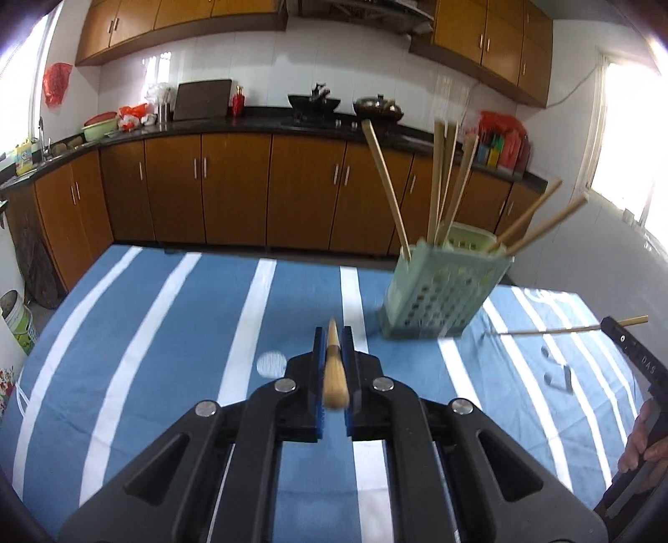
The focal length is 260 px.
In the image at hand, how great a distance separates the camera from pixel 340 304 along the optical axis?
0.361 meters

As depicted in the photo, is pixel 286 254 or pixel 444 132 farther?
pixel 286 254

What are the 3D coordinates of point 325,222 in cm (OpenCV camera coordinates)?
(-4.4, -28.8, 146.7)

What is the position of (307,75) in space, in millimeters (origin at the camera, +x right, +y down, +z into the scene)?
(-176, -1356, 1377)

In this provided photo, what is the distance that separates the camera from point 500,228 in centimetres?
158.8

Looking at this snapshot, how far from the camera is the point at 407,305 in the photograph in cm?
28.5

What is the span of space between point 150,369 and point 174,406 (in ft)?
0.182

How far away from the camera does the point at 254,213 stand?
137.6 centimetres

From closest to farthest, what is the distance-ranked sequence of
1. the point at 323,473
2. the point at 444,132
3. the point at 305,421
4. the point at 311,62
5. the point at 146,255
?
1. the point at 305,421
2. the point at 444,132
3. the point at 323,473
4. the point at 146,255
5. the point at 311,62

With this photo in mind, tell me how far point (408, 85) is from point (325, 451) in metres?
2.074

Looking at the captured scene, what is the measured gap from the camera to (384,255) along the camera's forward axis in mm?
1693

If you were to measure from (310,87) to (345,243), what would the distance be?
1.134 metres

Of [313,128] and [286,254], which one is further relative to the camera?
[286,254]

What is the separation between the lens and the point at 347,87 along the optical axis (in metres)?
1.456

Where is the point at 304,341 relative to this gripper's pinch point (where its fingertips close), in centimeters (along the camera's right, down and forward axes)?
(-3.4, 4.7, 16.7)

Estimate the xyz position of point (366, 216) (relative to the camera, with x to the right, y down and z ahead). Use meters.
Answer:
(0.194, -0.330, 1.470)

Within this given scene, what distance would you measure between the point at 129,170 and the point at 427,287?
166.4 cm

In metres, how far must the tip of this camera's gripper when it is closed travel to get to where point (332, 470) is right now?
0.148

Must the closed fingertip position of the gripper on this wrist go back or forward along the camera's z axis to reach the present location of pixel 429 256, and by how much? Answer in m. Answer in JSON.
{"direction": "forward", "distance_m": 0.107}

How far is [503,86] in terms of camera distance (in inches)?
49.15

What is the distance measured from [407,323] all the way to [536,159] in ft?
7.047

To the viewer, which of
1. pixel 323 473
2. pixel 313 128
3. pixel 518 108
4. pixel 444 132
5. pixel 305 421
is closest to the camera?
pixel 305 421

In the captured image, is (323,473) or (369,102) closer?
(323,473)

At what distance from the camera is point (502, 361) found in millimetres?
305

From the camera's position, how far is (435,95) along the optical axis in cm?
150.2

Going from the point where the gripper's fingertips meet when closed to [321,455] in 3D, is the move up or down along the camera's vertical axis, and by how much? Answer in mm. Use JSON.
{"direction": "down", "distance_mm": 130}

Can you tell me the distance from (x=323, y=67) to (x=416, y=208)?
1179 millimetres
